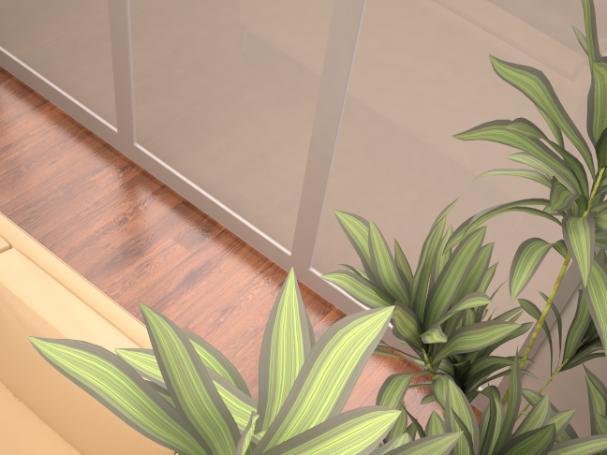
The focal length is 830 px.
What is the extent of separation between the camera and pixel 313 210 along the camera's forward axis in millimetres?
3245

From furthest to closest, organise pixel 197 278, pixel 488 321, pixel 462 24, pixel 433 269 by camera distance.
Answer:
pixel 197 278, pixel 462 24, pixel 433 269, pixel 488 321

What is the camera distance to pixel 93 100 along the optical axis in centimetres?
387

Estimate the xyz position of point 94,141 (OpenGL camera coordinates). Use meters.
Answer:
(-0.97, 0.39, -4.00)

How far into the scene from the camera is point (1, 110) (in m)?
4.05

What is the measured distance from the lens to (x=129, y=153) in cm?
390

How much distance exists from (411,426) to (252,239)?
60.4 inches

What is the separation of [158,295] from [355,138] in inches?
43.9

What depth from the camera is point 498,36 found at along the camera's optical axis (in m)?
2.32

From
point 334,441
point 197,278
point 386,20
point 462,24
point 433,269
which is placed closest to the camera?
point 334,441

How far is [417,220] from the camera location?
9.54ft

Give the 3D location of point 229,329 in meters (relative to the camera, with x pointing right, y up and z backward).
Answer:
(-0.30, -0.41, -3.37)

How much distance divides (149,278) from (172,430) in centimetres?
252

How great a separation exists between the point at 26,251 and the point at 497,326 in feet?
4.77

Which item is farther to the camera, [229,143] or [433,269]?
[229,143]

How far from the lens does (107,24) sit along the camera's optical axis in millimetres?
3491

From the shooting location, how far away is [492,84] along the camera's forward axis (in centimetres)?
242

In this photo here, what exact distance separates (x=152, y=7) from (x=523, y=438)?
7.70ft

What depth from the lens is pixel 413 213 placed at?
9.52 ft

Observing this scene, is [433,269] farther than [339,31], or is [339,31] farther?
[339,31]

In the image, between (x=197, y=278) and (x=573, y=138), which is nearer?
(x=573, y=138)

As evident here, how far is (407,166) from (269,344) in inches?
71.9

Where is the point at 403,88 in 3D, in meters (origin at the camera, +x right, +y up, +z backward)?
(0.31, 0.43, -2.64)
